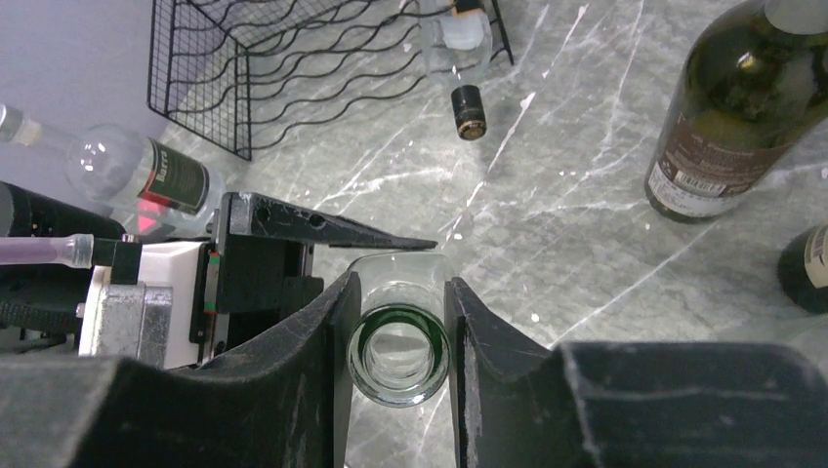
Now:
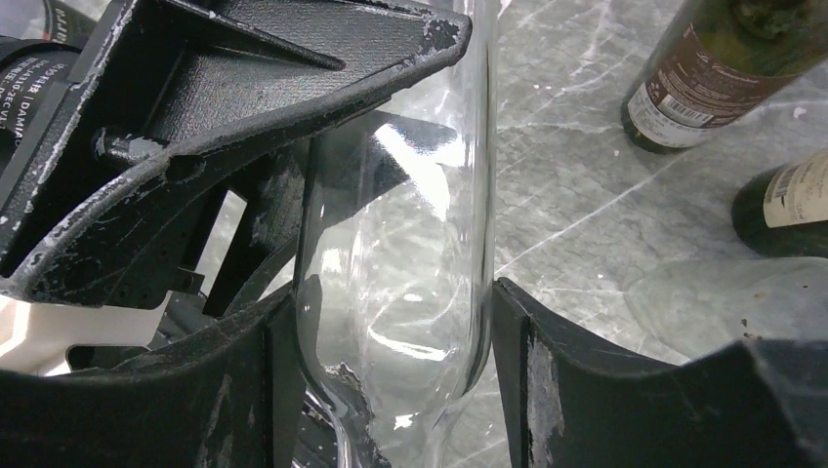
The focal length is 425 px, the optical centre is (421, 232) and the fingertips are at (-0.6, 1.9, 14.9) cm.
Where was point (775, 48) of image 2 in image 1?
[761, 125]
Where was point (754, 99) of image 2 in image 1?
[759, 169]
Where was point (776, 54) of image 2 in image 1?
[764, 129]
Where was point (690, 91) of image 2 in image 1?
[697, 166]
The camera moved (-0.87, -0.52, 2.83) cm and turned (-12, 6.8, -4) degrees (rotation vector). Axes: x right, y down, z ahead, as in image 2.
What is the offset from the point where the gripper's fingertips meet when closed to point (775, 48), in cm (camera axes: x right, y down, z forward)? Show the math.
In image 1: (761, 125)
Lens distortion: small
Without the rotation = (761, 125) rotated by (12, -6.8, 4) degrees = (714, 60)
Shift in x = 714 − 775 = -61 px
Pixels from centre = 714 − 421 = 293 px
Depth = (focal length × move right − pixels from centre × move ahead) ÷ shift = (425 × (-0.87) − 293 × 2.83) ÷ (-61) = (-369.75 − 829.19) ÷ (-61) = -1198.94 ÷ (-61) = 19.7 cm
Right of the camera ≈ 16.6 cm
Down from the camera ≈ -8.7 cm
Offset = (right, down, depth) − fingertips = (16.6, -8.7, 19.7) − (-0.6, 1.9, 14.9) = (17.2, -10.6, 4.8) cm
Between the fingers? no
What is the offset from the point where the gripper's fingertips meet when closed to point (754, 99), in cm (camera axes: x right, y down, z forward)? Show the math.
In image 1: (759, 169)
Lens distortion: small
Without the rotation = (759, 169) rotated by (12, -6.8, 4) degrees = (703, 105)
Shift in x = 703 − 754 = -51 px
Pixels from centre = 703 − 421 = 282 px
Depth = (focal length × move right − pixels from centre × move ahead) ÷ shift = (425 × (-0.87) − 282 × 2.83) ÷ (-51) = (-369.75 − 798.06) ÷ (-51) = -1167.81 ÷ (-51) = 22.9 cm
Right of the camera ≈ 18.2 cm
Down from the camera ≈ -7.2 cm
Offset = (right, down, depth) − fingertips = (18.2, -7.2, 22.9) − (-0.6, 1.9, 14.9) = (18.8, -9.1, 8.0) cm
Between the fingers? no
